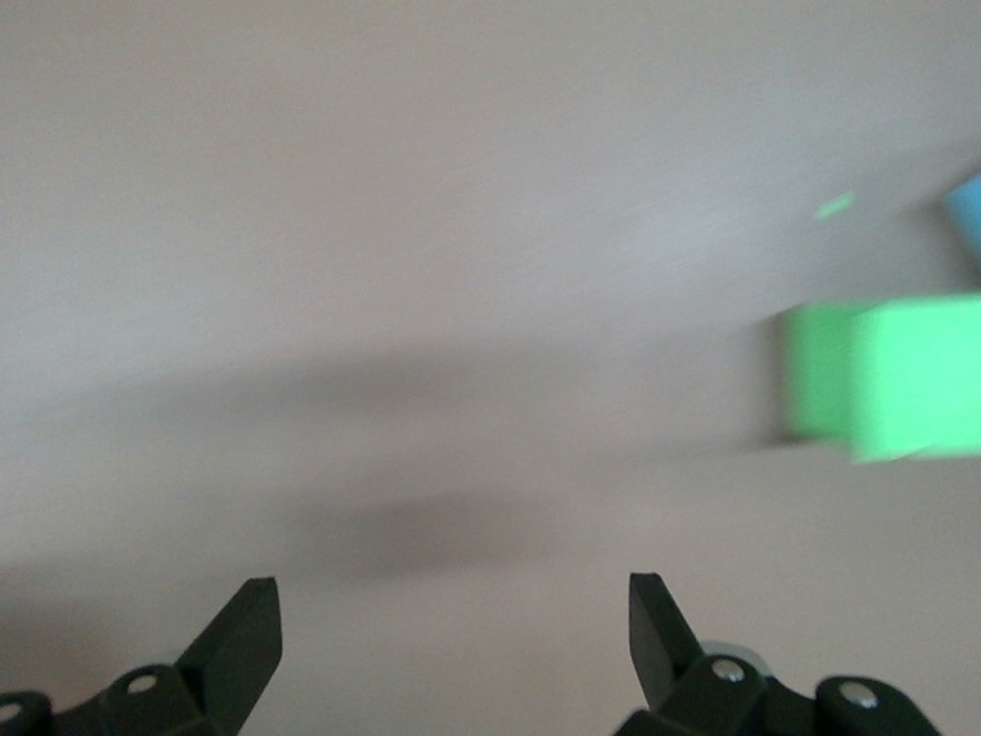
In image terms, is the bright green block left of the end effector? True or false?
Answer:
False.
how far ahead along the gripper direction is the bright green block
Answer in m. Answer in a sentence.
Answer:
Measured along the approach axis, the fingertips are short of the bright green block by 0.067 m.
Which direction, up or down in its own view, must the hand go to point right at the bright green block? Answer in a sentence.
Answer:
Aiming the end effector at the bright green block requires, in the camera image, a move up.
